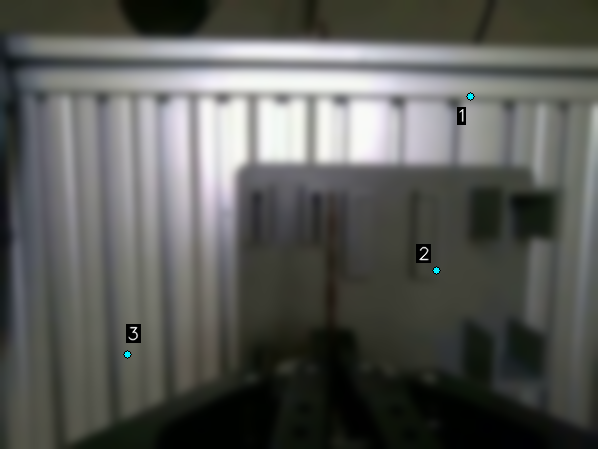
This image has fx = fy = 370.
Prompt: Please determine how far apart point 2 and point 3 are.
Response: My estimate is 0.221 meters.

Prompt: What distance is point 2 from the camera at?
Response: 0.245 meters.

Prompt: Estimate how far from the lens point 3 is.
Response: The camera is 0.258 meters from point 3.

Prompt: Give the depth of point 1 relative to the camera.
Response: Estimated at 0.252 meters.

